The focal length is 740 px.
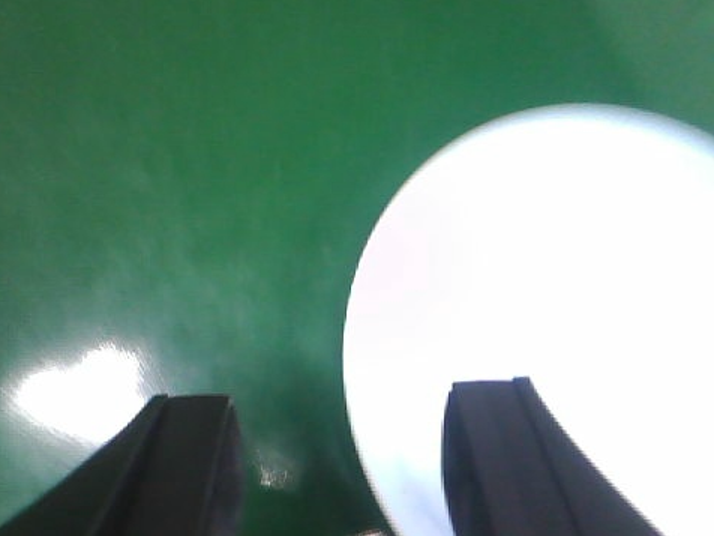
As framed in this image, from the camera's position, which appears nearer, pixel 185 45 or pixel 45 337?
pixel 45 337

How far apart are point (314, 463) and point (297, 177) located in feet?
0.341

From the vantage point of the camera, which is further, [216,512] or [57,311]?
[57,311]

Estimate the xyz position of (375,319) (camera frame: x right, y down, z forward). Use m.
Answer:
(0.007, 0.018, 0.255)

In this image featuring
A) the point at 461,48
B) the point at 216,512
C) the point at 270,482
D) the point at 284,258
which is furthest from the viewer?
the point at 461,48

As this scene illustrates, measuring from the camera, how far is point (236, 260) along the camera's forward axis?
0.874 feet

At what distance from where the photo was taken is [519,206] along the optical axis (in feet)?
0.898

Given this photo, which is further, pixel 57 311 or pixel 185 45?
pixel 185 45

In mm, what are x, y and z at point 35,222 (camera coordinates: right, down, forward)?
(-113, -16, 259)

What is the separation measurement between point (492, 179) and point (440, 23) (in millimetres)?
78

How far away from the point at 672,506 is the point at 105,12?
0.275 metres

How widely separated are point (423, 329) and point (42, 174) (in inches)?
5.80

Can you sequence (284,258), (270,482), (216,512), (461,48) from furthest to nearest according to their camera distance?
(461,48)
(284,258)
(270,482)
(216,512)

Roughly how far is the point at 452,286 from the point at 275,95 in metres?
0.102

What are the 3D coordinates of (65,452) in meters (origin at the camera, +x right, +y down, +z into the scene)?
(-0.095, 0.060, 0.241)

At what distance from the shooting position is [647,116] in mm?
306

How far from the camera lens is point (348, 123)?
0.943ft

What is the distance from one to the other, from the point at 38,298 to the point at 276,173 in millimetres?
95

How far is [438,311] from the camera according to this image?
26.1 cm

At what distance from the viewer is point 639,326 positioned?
0.894 feet

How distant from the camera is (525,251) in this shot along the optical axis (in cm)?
27.2

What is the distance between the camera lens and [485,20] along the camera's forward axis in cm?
30.9

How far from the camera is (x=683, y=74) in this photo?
0.316m
